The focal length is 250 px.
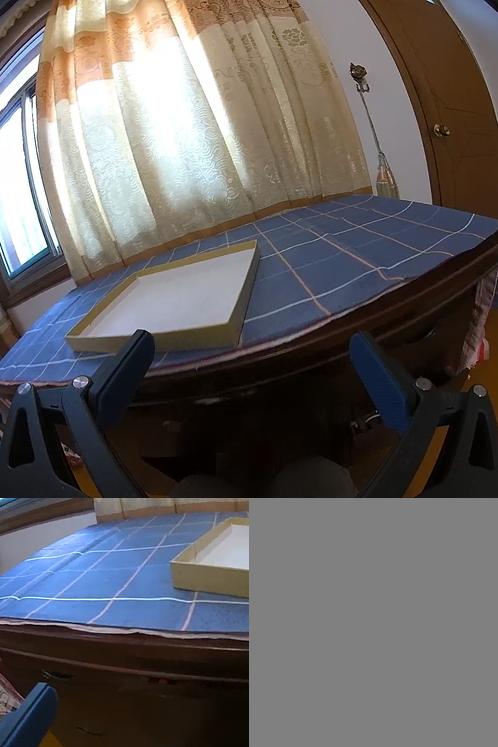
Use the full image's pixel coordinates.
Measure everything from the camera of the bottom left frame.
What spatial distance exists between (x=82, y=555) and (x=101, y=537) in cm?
14.0

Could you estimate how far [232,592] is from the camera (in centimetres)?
22.8

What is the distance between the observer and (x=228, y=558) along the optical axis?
0.968 feet

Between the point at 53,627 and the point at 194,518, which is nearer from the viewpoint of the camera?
the point at 53,627

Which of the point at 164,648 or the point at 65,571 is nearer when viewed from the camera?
the point at 164,648

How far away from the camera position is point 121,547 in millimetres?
464

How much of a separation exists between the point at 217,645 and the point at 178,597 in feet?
0.270

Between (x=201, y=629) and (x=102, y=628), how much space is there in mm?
90

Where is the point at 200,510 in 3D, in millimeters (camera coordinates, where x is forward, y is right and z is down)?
(645, 212, -325)

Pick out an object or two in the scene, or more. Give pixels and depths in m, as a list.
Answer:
- blue checked cloth [101,581]: 0.334 m
- dark wooden desk [126,645]: 0.220 m

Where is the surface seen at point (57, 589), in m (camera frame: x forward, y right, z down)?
(0.343, -0.096, -0.046)

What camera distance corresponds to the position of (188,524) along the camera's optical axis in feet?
1.775

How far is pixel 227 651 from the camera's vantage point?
181mm

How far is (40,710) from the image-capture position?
10.0cm

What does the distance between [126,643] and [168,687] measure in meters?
0.069

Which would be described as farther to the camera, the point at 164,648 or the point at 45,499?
the point at 45,499

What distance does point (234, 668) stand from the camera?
19.6cm

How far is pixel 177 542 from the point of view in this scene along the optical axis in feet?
1.368
